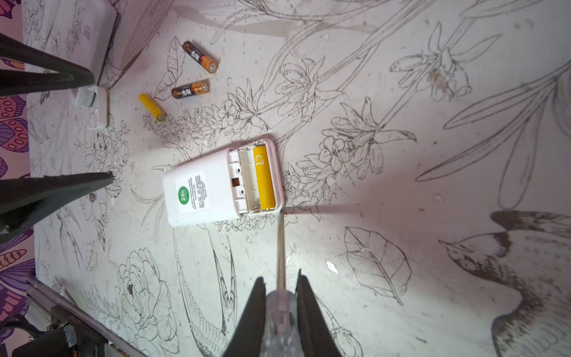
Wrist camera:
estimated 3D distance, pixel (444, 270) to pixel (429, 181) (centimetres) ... 4.6
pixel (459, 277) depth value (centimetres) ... 10.7
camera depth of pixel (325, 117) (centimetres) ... 13.9
